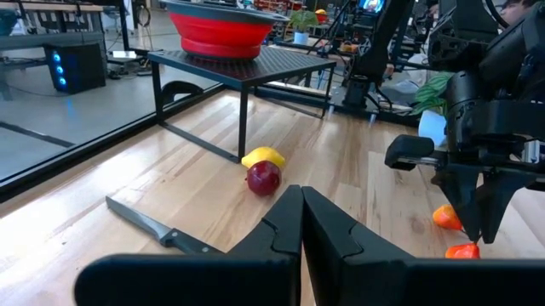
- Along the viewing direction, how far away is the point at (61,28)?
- About 3117 millimeters
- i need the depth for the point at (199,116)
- About 615 millimeters
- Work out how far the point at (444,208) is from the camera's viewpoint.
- About 365 millimeters
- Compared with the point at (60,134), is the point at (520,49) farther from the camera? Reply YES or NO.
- NO
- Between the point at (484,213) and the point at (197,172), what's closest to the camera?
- The point at (484,213)
